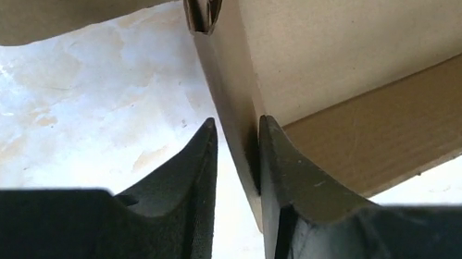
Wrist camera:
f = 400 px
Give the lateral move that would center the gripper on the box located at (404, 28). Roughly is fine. 8 cm right
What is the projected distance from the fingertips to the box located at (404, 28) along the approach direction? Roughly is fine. 5 cm
